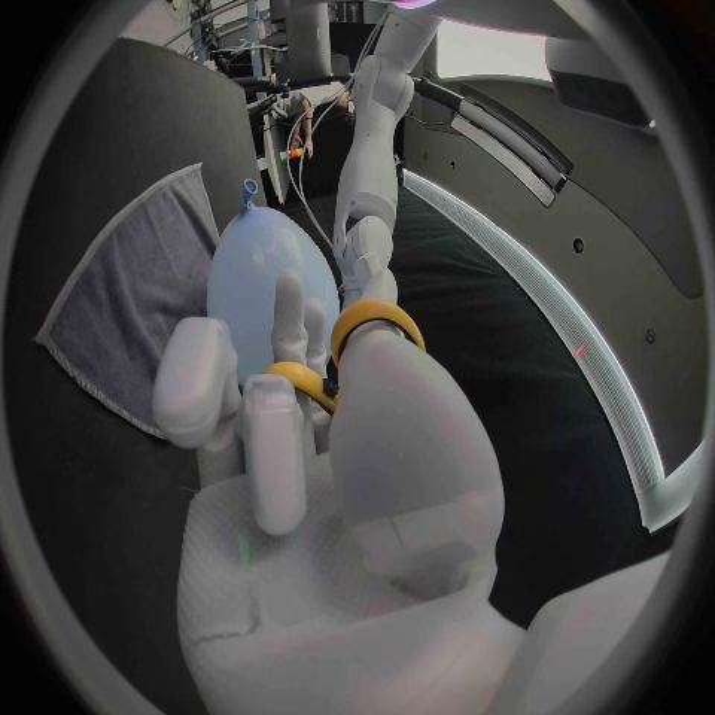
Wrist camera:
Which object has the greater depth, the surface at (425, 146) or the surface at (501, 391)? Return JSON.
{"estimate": "surface at (425, 146)"}
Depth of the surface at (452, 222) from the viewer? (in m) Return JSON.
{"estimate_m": 1.78}
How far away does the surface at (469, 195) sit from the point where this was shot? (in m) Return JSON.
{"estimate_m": 1.46}
